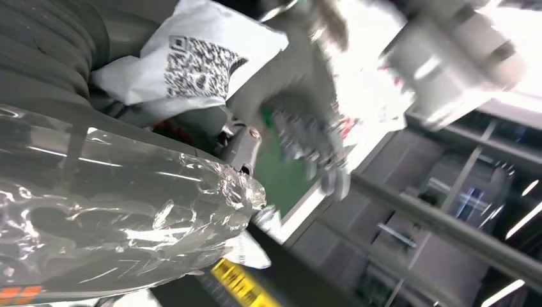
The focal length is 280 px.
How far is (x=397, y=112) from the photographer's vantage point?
1.951 feet

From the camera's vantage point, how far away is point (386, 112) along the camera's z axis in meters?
0.569

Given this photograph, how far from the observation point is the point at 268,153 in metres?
0.564
